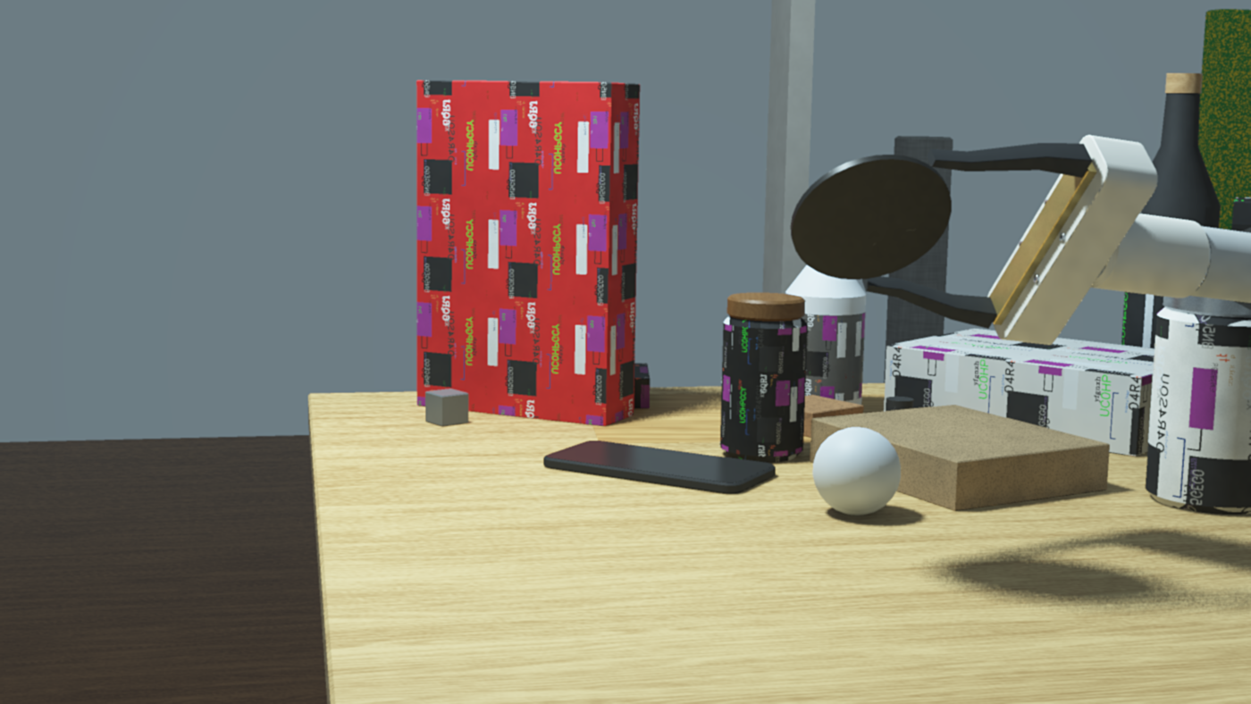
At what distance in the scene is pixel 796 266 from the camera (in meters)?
2.784

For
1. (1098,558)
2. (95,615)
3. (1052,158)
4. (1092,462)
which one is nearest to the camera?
(1052,158)

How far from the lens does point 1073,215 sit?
2.990ft

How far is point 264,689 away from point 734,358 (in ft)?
7.534

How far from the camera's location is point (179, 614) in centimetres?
368.2

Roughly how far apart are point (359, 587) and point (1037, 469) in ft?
1.589

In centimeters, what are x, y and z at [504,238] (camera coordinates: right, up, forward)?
(-10.2, 9.5, 133.1)

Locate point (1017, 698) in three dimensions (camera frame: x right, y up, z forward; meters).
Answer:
(0.178, -0.157, 0.718)

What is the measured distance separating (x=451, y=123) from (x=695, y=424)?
0.327 m

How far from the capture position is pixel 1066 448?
110.0 cm

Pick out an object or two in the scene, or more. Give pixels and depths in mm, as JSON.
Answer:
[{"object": "box", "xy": [528, 246], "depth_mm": 1323}, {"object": "cube", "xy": [447, 407], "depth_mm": 1302}]

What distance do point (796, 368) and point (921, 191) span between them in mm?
309

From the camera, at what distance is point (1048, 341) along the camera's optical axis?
3.213ft

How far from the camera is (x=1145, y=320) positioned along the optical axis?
4.614 feet

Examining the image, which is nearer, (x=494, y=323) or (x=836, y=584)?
(x=836, y=584)

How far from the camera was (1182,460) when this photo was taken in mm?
1063

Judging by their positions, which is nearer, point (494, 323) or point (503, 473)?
point (503, 473)

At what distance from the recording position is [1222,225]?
3278 millimetres
